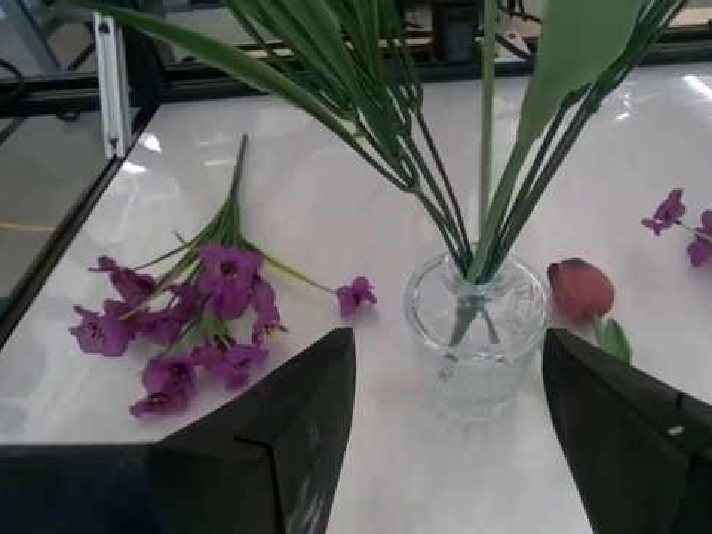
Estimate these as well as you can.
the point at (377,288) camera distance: 13.6 inches.
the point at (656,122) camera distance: 17.7 inches.
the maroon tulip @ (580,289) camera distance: 11.3 inches.
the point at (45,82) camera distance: 24.9 inches.
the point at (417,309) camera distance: 9.0 inches.
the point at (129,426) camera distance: 11.6 inches.
